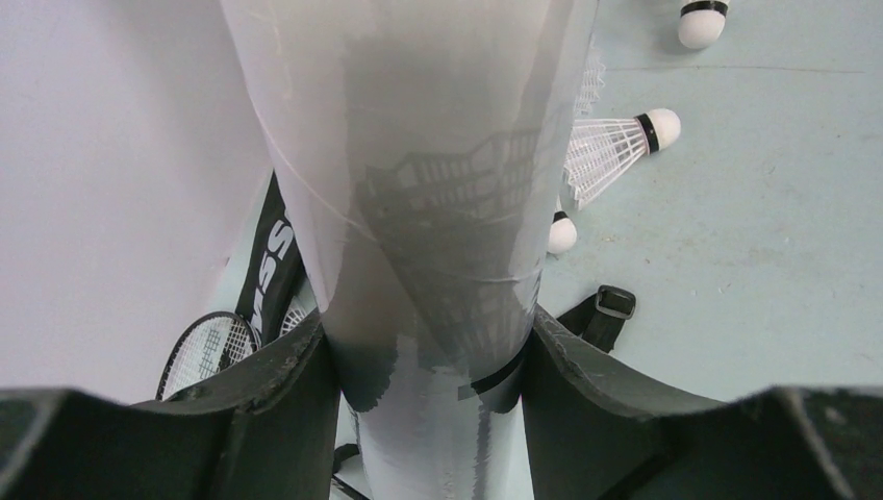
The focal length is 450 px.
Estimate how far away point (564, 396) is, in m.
0.087
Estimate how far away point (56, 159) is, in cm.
50.4
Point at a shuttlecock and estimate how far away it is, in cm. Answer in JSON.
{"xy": [700, 23], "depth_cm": 28.2}
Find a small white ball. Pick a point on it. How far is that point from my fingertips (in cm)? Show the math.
Where the fingertips would meet: pixel (437, 304), depth ≈ 14.9 cm
Small white ball: pixel (562, 231), depth ≈ 30.1 cm
Ahead = object depth - fingertip depth = 30.1 - 14.9 = 15.2 cm
Right of the fingertips ≈ 8.2 cm
Down from the fingertips ≈ -3.1 cm
Distance = √(ahead² + right² + down²) = √(15.2² + 8.2² + (-3.1)²) = 17.5 cm
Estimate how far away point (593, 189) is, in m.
0.290
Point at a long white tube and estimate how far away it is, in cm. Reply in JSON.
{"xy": [412, 94], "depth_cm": 6.1}
